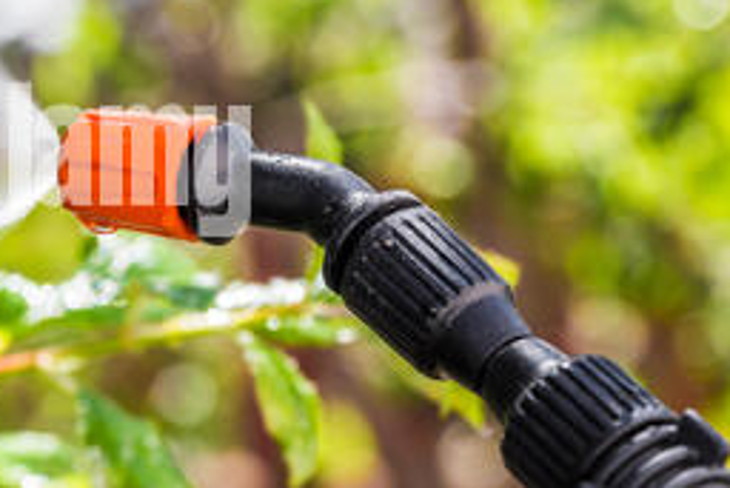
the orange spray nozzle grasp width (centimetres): 2
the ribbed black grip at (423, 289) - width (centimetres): 2
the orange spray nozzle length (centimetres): 3
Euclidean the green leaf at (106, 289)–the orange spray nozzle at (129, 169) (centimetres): 7
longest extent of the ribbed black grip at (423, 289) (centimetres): 3
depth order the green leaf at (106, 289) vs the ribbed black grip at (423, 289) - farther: green leaf
